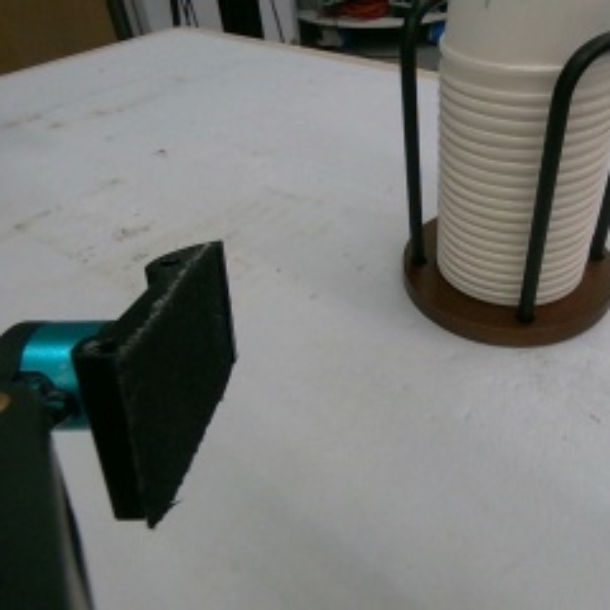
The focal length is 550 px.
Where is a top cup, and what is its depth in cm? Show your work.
Position in the image: (509, 31)
Edges: (446, 35), (593, 35)
Apparent size = 593 - 446 = 147 px
Real size ≈ 5.4 cm
Distance from the camera = focal length * real size / apparent size = 550 * 5.4 / 147 = 20.2 cm
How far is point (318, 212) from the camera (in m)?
0.344
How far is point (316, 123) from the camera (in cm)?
45.4
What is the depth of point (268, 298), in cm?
28.0
